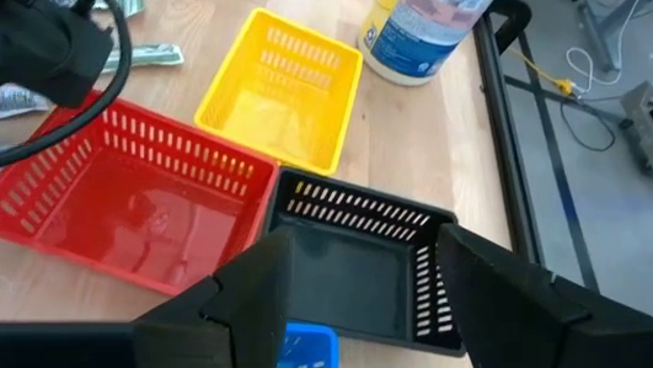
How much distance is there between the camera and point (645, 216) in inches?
77.35

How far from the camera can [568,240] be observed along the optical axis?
5.580 feet

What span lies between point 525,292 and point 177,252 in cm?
26.9

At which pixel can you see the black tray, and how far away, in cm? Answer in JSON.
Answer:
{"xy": [354, 271], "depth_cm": 33.4}

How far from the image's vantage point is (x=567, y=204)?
5.953ft

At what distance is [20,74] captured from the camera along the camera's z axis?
210 mm

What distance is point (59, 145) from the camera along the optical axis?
26.8 centimetres

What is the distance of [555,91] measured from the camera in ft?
7.52

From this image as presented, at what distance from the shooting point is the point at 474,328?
0.09 metres

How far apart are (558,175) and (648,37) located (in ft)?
7.28

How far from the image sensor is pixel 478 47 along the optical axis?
1.854 ft

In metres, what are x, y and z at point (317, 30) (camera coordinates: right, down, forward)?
(-0.010, -0.184, 0.470)

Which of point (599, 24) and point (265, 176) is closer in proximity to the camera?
point (265, 176)

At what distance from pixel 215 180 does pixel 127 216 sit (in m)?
0.07

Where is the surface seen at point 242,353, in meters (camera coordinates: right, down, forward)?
(-0.013, 0.027, 0.064)

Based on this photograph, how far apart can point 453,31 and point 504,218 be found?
201 mm

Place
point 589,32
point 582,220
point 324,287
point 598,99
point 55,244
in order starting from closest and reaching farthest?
1. point 55,244
2. point 324,287
3. point 582,220
4. point 598,99
5. point 589,32

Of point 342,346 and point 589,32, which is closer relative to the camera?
point 342,346
